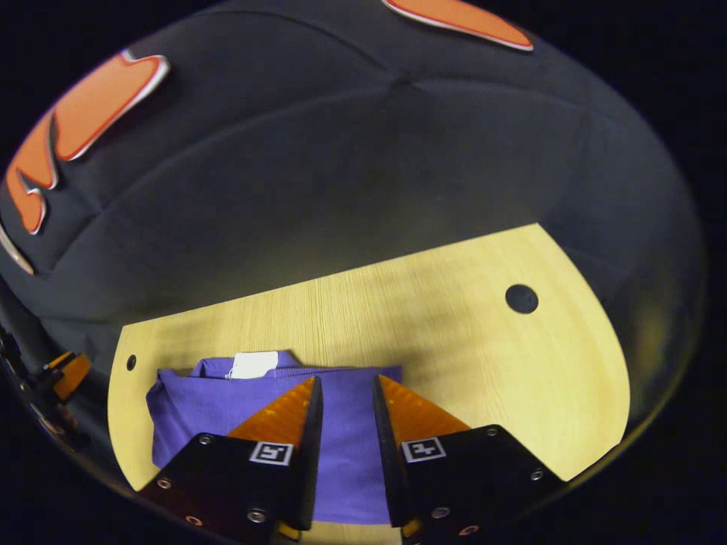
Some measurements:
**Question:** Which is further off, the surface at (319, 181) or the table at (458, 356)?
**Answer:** My answer is the table at (458, 356).

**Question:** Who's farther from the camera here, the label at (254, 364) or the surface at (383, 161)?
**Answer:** The label at (254, 364) is the farther one.

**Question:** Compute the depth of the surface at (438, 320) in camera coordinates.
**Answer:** I'd estimate 12.7 in.

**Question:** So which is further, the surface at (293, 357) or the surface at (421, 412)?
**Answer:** The surface at (293, 357) is the farther one.

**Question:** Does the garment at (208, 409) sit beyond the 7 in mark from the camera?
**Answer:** yes

